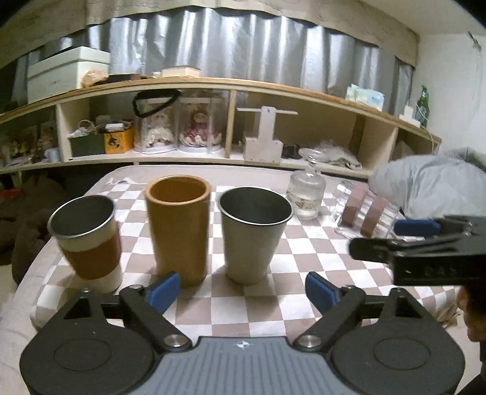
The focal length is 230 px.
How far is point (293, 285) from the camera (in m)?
0.29
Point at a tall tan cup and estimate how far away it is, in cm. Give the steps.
Position in the image: (179, 254)
Edge pixels: (150, 229), (207, 232)
Apparent size = sqrt((207 - 150)^2 + (232 - 229)^2) = 57 px
True size ≈ 6.1 cm
Depth = focal length * true size / apparent size = 230 * 6.1 / 57 = 24.6 cm
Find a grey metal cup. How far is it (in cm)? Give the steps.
Position in the image: (255, 215)
Edge pixels: (253, 186), (263, 277)
Apparent size = sqrt((263 - 253)^2 + (277 - 186)^2) = 92 px
True size ≈ 11.4 cm
Depth = focal length * true size / apparent size = 230 * 11.4 / 92 = 28.5 cm
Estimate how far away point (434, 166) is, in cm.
56.8
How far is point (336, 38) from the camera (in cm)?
77.9
